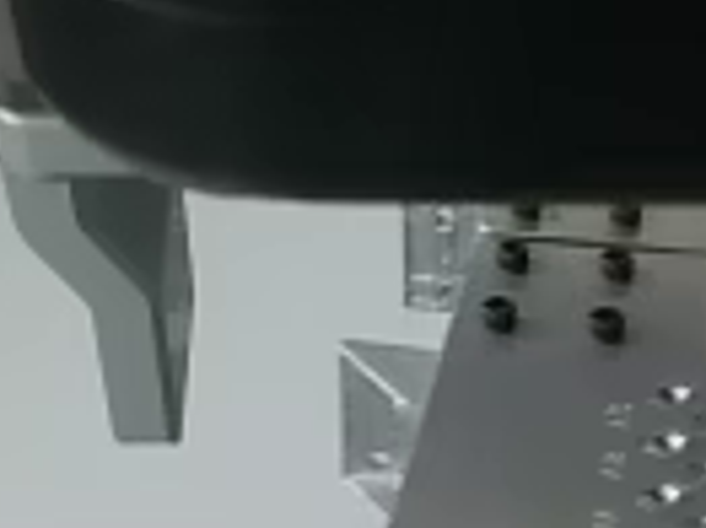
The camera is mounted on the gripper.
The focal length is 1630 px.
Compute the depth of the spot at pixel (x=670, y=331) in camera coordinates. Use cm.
44.4 centimetres
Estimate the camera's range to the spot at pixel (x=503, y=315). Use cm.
44.7 centimetres
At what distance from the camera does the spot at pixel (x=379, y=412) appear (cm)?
45.6 centimetres
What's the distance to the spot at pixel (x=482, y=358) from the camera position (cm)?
43.7 centimetres
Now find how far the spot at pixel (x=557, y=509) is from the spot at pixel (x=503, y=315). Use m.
0.077 metres
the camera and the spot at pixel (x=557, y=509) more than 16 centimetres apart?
Yes
